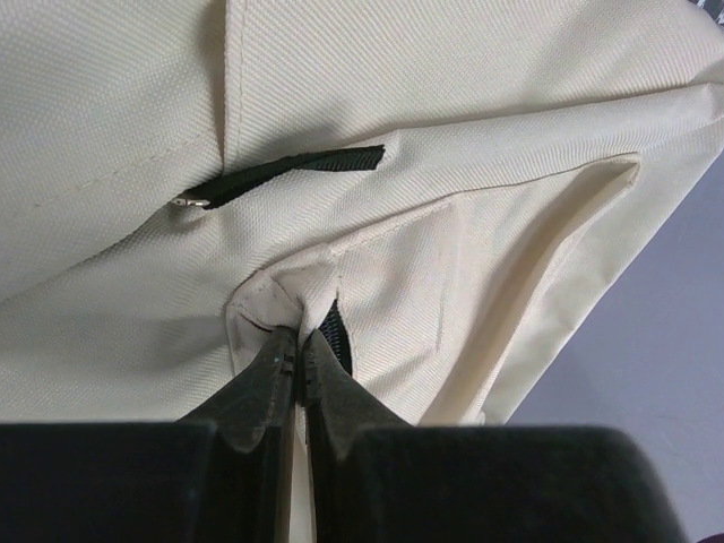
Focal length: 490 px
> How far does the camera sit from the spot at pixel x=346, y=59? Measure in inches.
Around 4.6 inches
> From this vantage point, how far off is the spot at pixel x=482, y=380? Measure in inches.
Around 9.8 inches
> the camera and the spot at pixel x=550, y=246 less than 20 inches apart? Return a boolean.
True
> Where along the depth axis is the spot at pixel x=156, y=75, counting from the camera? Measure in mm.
Around 95 millimeters
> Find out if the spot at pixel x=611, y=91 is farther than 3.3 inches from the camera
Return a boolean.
True
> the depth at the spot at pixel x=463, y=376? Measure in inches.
Around 9.8 inches
